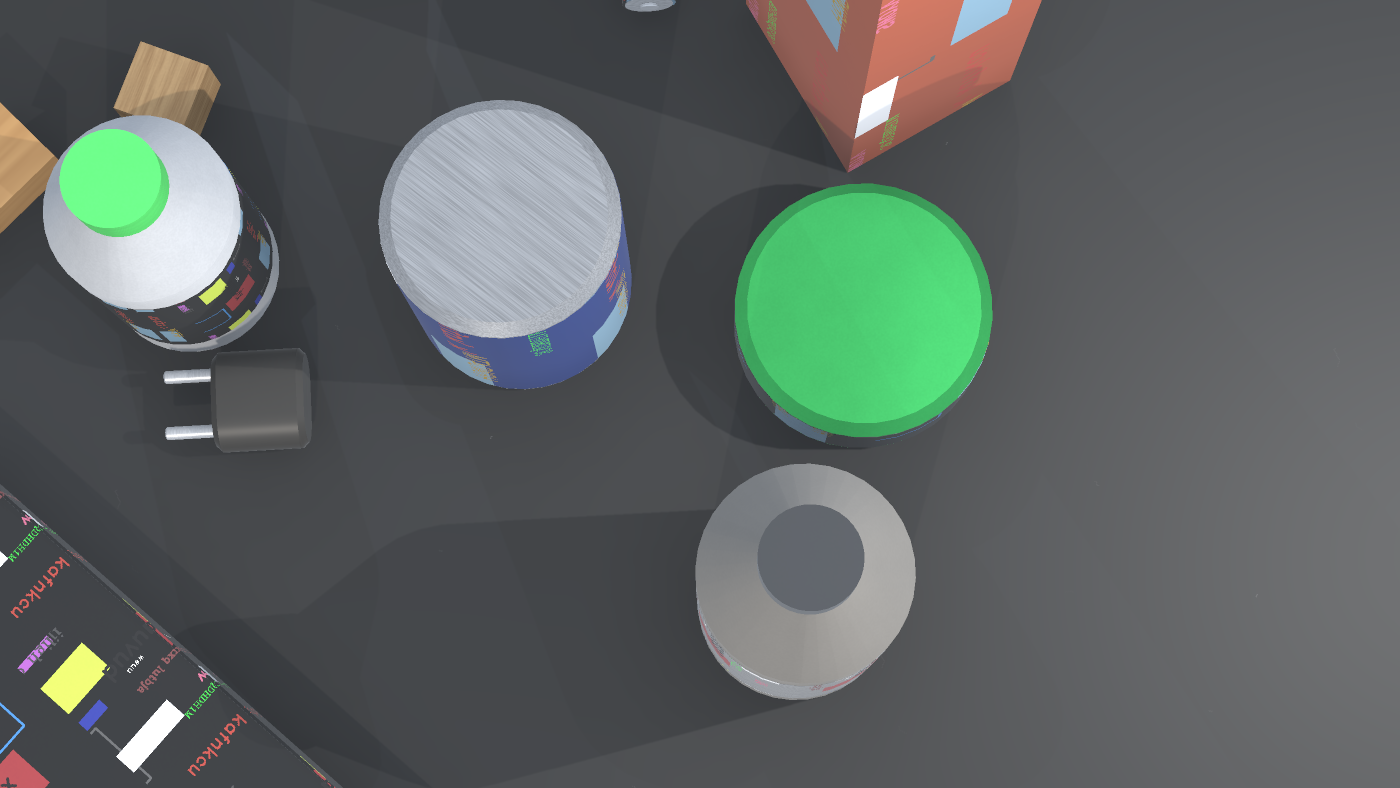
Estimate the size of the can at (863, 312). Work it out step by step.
Physical size ≈ 8.7 cm
Edges: (863, 184), (863, 447)
Apparent size = 447 − 184 = 263 px
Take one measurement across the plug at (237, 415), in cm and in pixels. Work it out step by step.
Physical size ≈ 3.3 cm
Edges: (234, 352), (240, 451)
Apparent size = √((240 − 234)² + (451 − 352)²) = 99 px
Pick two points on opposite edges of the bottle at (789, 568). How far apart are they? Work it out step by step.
Physical size ≈ 6.5 cm
Edges: (722, 501), (878, 656)
Apparent size = √((878 − 722)² + (656 − 501)²) = 220 px
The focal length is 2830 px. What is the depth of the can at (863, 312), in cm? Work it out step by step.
Depth = focal length × physical size / apparent size = 2830 × 8.7 / 263 = 93.6 cm
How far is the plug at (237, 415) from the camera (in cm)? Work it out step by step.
Depth = focal length × physical size / apparent size = 2830 × 3.3 / 99 = 94.3 cm
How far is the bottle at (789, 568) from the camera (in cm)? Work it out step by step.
Depth = focal length × physical size / apparent size = 2830 × 6.5 / 220 = 83.6 cm
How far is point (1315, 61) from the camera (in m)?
0.976
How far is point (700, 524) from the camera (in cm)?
95.3
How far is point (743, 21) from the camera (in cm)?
97.9
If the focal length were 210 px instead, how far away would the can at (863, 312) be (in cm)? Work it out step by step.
Depth = focal length × physical size / apparent size = 210 × 8.7 / 263 = 6.9 cm
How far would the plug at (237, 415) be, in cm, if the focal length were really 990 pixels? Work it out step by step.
Depth = focal length × physical size / apparent size = 990 × 3.3 / 99 = 33.0 cm
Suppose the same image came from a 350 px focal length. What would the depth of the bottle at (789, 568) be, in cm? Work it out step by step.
Depth = focal length × physical size / apparent size = 350 × 6.5 / 220 = 10.3 cm
